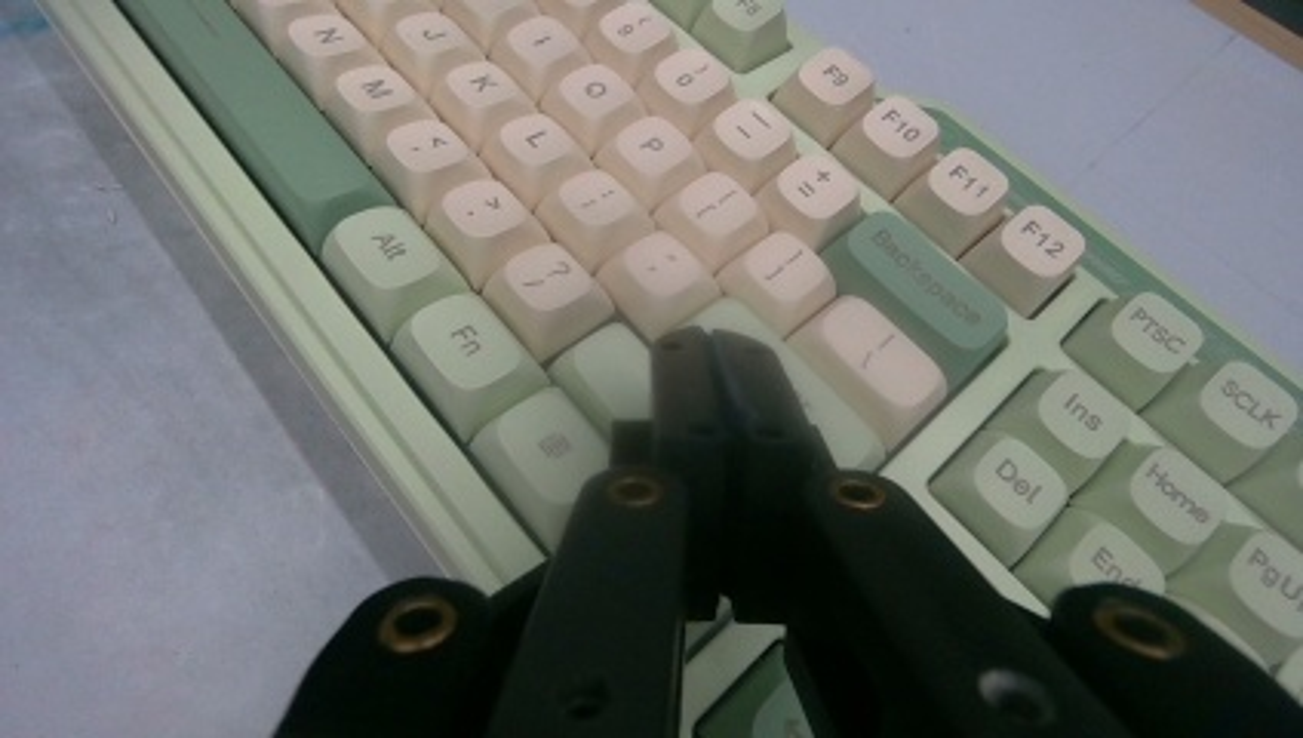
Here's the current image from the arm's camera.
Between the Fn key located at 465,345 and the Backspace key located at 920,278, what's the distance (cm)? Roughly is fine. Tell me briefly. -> The distance is about 8 centimeters.
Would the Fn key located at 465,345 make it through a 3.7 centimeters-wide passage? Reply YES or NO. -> YES.
